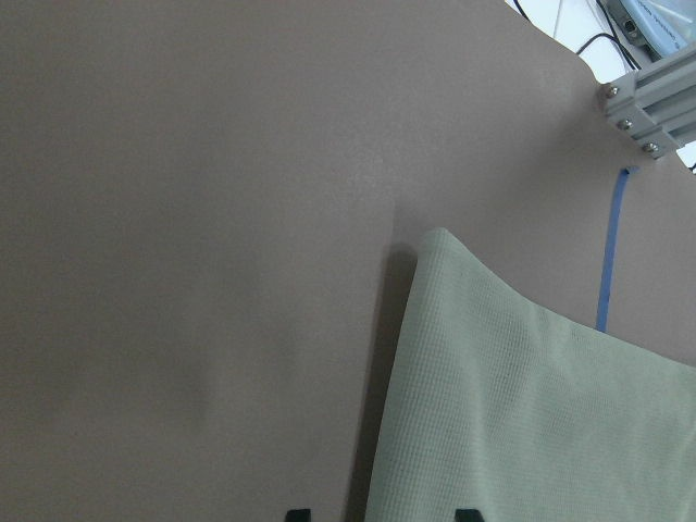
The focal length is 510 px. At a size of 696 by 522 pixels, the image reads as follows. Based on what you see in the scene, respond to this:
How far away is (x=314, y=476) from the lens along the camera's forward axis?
0.215 metres

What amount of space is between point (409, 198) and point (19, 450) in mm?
201

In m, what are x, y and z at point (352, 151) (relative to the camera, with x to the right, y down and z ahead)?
(0.002, -0.058, 0.259)

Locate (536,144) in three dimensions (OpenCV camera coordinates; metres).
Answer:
(0.124, -0.079, 0.335)

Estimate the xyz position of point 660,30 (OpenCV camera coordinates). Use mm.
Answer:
(385, -288, 621)

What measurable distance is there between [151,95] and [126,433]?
136 mm

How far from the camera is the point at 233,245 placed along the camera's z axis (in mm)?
217

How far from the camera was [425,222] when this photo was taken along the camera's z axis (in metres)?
0.274

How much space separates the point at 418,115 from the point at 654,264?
22.6 cm

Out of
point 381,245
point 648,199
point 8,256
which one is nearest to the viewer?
point 8,256

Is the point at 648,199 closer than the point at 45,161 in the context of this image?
No

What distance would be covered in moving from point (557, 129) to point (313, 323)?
0.233m

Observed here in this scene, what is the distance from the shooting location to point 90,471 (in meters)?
0.175

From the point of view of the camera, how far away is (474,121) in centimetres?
30.9

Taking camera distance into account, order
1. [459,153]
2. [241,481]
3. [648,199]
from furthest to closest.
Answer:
[648,199]
[459,153]
[241,481]

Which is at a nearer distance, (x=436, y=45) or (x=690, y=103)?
(x=436, y=45)

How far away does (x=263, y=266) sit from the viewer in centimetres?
22.2

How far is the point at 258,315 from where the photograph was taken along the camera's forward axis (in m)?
0.216

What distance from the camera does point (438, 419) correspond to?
0.249 m

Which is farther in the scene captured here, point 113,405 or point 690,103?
point 690,103

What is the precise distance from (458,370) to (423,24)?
204 mm

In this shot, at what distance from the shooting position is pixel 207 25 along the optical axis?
232 millimetres

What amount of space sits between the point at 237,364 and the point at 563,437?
7.85 inches
